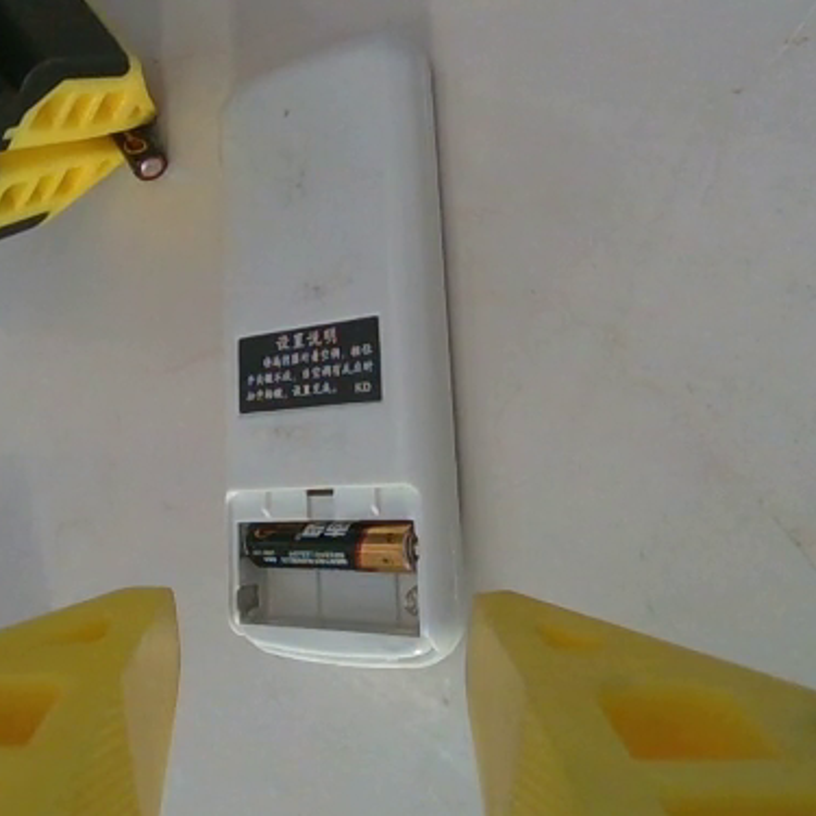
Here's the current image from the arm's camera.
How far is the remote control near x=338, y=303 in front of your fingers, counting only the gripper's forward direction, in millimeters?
92 millimeters ahead.
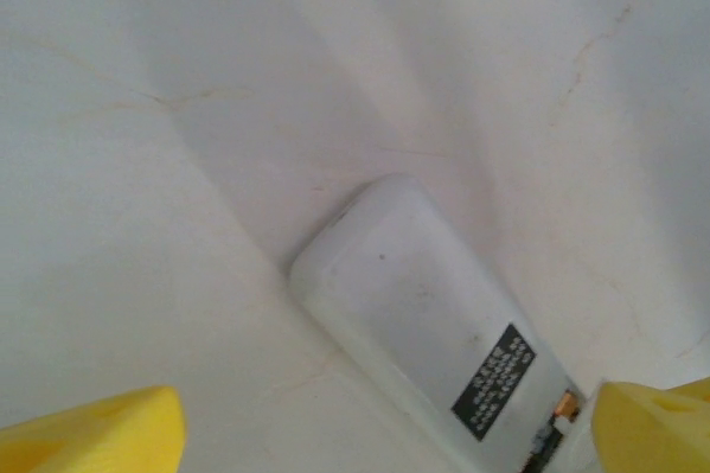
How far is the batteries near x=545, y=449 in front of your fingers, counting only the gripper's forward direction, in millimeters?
44 millimeters ahead.
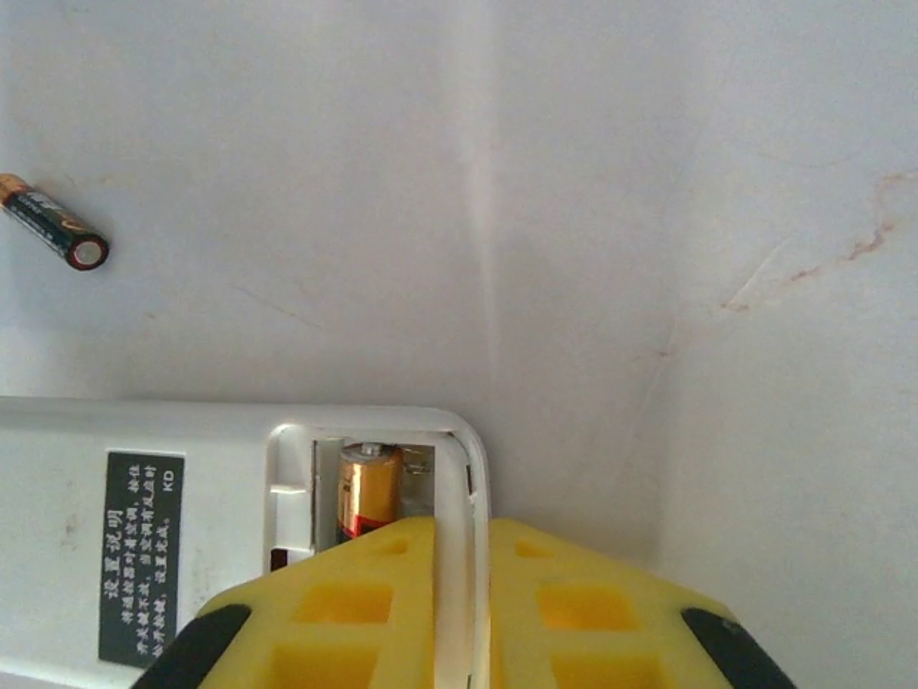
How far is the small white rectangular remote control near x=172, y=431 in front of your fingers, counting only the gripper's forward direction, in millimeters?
10 millimeters ahead.
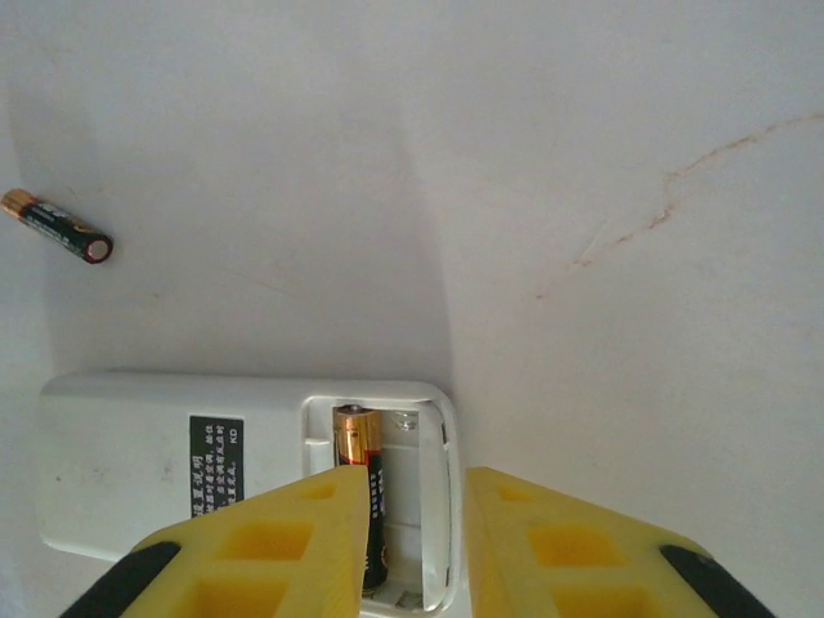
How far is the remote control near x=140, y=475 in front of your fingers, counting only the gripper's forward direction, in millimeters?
32 millimeters ahead.
